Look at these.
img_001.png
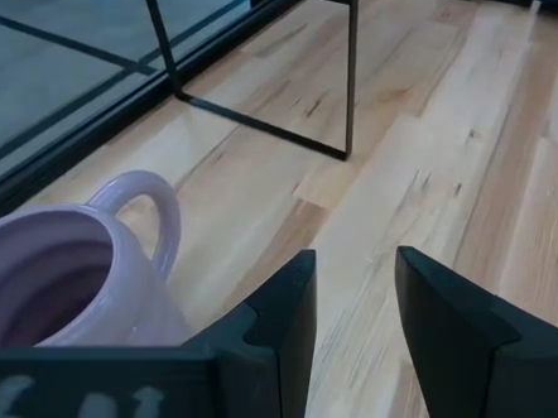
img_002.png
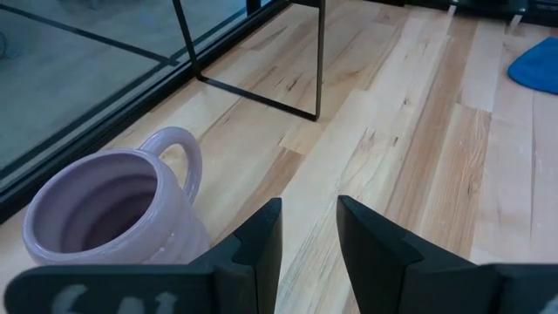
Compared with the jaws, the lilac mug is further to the left in the image.
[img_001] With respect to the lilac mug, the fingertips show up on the right side of the frame.
